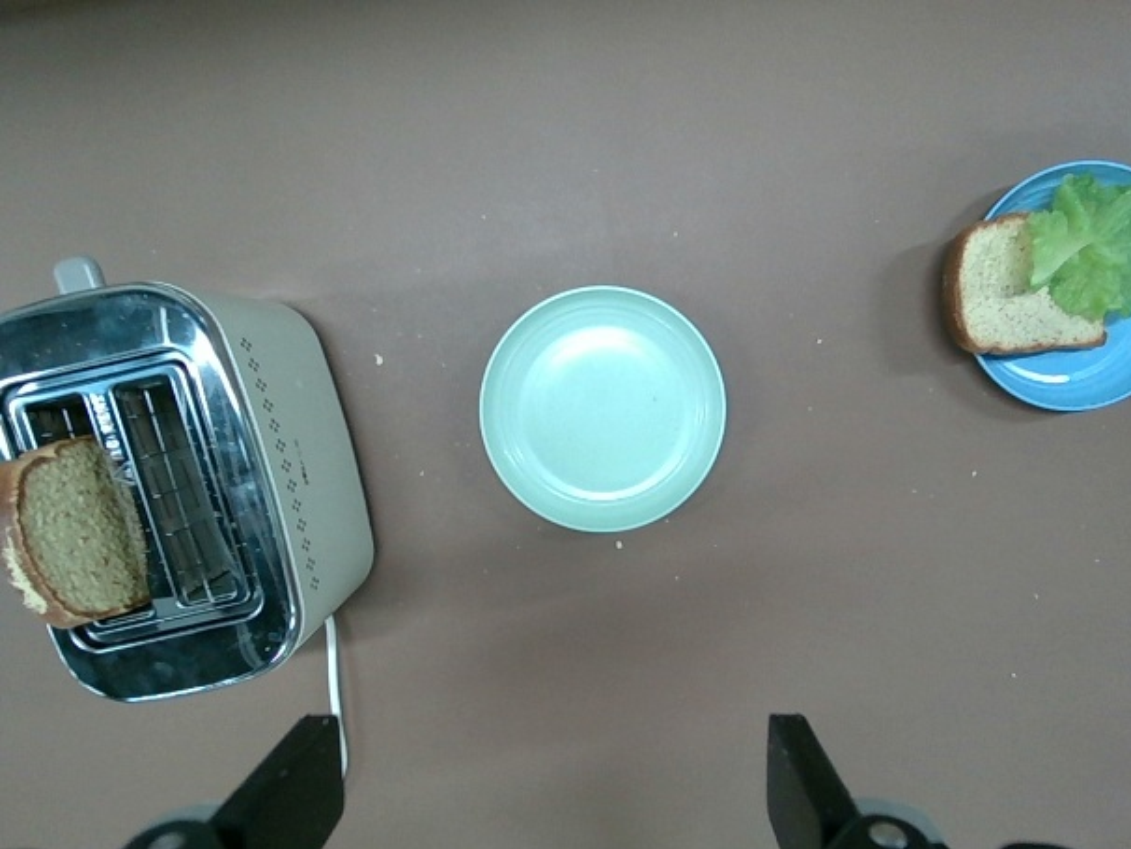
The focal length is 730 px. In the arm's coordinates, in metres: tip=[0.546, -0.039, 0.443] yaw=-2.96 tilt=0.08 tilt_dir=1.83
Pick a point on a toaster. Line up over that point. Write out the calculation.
Toaster: at (206, 392)
Spot straight below the gripper: (587, 443)
Error right in the picture ≈ -0.218 m
Error up in the picture ≈ 0.061 m
Picture right, in the arm's axes = (cos(yaw), sin(yaw)) = (cos(-2.96), sin(-2.96)) = (-0.984, -0.181)
Picture up, in the arm's axes = (-sin(yaw), cos(yaw)) = (0.181, -0.984)
Move = error right × picture right + error up × picture up = -0.218 × (-0.984, -0.181) + 0.061 × (0.181, -0.984) = (0.226, -0.021) m
New position = tip + move = (0.546, -0.039) + (0.226, -0.021) = (0.772, -0.060) m
Distance to move = √(0.226² + (-0.021)²) = 0.227 m
Already lined up (within 0.02 m)? 0.227 ≥ 0.02, so no
